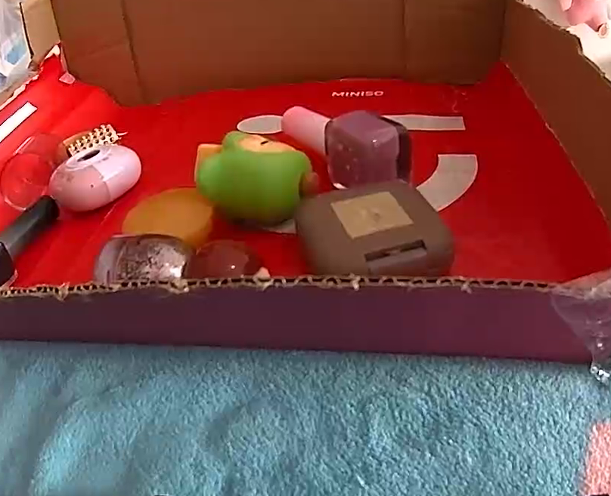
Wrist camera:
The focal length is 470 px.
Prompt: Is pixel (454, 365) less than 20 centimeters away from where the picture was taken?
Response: yes

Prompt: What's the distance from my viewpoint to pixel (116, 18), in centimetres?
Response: 32.6 centimeters

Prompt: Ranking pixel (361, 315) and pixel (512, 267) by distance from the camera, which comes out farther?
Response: pixel (512, 267)

